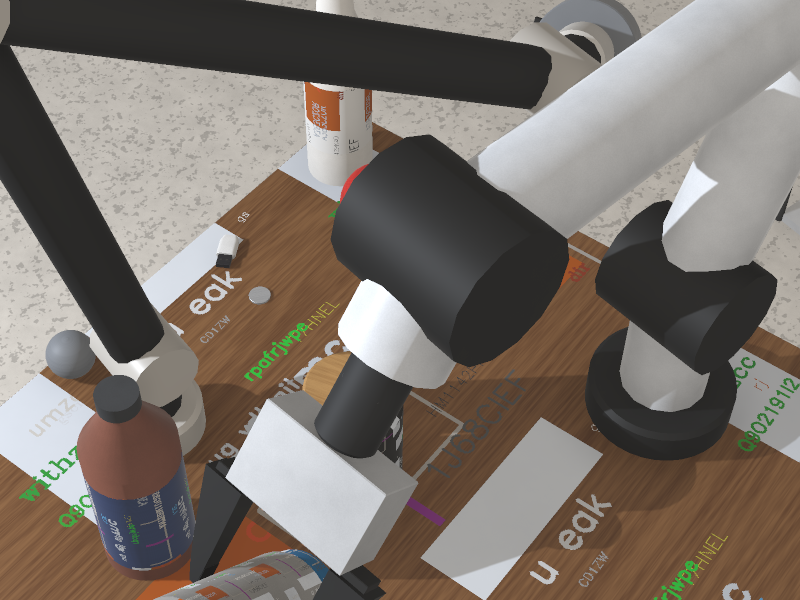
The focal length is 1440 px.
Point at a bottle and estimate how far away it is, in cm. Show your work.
Location: (136, 482)
Opposite edges: (87, 487), (184, 467)
Span in pixels = sqrt((184 - 87)^2 + (487 - 467)^2) = 99 px
True span: about 6.6 cm
Distance from the camera = focal length * true span / span in pixels = 1440 * 6.6 / 99 = 96.0 cm
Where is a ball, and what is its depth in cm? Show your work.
Location: (70, 354)
Opposite edges: (62, 332), (78, 377)
Span in pixels = sqrt((78 - 62)^2 + (377 - 332)^2) = 48 px
True span: about 3.8 cm
Distance from the camera = focal length * true span / span in pixels = 1440 * 3.8 / 48 = 114.0 cm
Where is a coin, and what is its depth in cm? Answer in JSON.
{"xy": [259, 295], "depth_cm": 123.1}
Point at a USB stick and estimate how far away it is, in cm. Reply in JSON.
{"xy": [226, 250], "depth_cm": 125.7}
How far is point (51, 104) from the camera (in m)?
2.39
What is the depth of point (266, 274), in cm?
125.0
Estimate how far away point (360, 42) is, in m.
0.88
